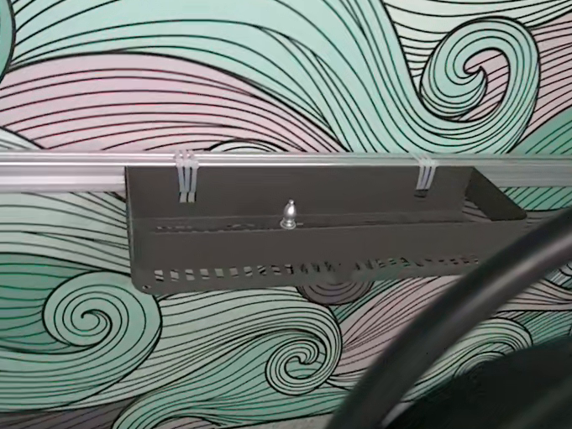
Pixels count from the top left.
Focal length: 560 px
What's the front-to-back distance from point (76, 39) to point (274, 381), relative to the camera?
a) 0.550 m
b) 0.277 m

b)

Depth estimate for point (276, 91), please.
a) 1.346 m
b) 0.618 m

b)

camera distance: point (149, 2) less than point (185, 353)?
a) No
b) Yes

b)

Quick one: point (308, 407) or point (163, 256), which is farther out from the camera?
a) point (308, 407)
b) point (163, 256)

a)

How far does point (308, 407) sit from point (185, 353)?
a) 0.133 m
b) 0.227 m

b)

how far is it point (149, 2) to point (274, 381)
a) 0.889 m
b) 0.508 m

b)

